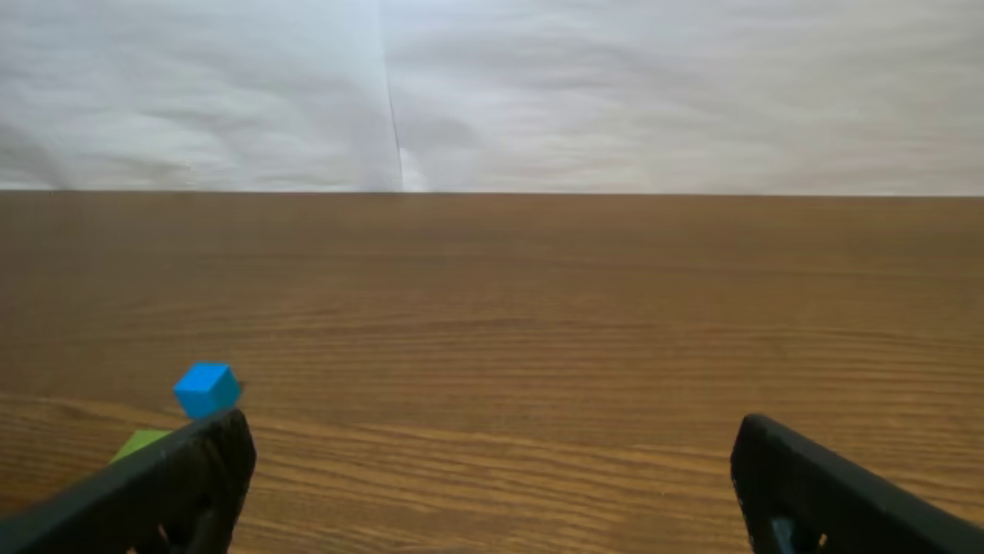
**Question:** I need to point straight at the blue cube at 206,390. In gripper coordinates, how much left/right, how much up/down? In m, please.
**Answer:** The sideways and vertical offset from the gripper's axis to the blue cube at 206,390 is 0.19 meters to the left and 0.14 meters down.

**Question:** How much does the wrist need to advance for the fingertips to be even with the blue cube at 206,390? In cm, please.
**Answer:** Approx. 18 centimeters.

